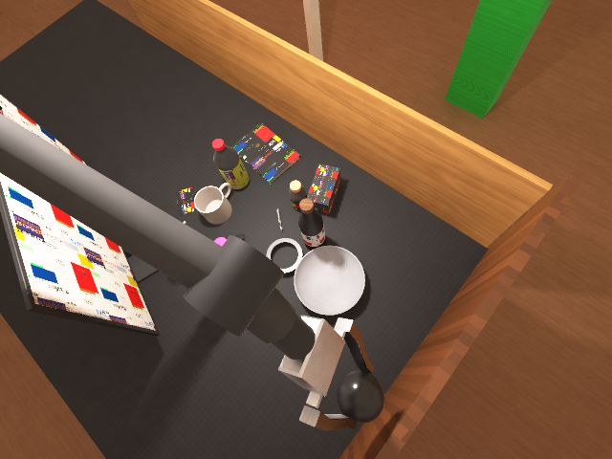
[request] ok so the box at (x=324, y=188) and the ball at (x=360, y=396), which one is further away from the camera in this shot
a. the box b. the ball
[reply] a
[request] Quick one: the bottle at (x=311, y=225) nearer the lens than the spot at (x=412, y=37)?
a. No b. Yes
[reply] b
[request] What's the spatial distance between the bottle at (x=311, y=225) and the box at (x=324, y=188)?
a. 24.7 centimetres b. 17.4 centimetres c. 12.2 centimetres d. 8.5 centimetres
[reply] b
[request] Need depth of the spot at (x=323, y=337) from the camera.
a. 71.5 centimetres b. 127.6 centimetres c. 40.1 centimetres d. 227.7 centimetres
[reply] c
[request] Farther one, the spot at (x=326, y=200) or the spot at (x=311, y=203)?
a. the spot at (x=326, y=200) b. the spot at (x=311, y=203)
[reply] a
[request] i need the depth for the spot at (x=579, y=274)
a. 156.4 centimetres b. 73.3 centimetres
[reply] a
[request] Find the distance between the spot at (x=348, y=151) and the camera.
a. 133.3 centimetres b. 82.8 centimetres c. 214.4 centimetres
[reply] a
